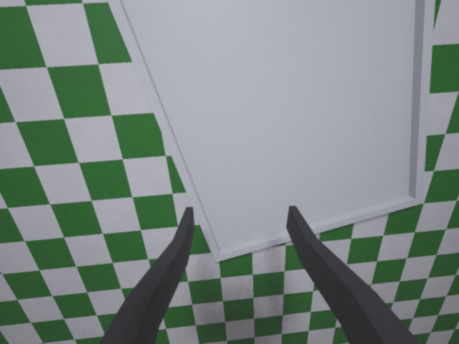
[request] how much further forward from fingertips to the tray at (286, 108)
Report lengths in centimetres.
[reply] 7.8
[request] how much further forward from fingertips to the surface at (19, 245)
Report lengths in centimetres.
[reply] 5.7
[request] how much further forward from fingertips to the surface at (170, 44)
Report lengths in centimetres.
[reply] 7.7
[request] how much further forward from fingertips to the surface at (394, 38)
Report lengths in centimetres.
[reply] 8.7
